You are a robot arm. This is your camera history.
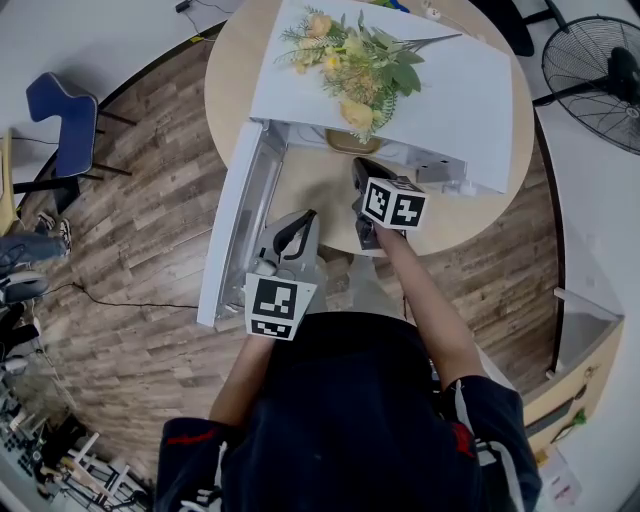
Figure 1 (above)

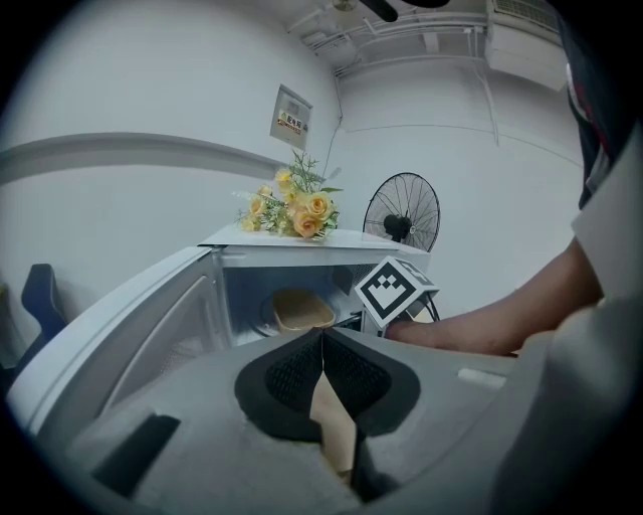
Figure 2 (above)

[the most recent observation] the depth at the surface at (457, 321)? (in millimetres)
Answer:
135 mm
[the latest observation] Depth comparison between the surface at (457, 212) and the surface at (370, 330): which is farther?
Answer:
the surface at (457, 212)
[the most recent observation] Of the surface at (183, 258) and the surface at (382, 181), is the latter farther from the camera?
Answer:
yep
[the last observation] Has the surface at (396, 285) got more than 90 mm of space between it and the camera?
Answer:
yep
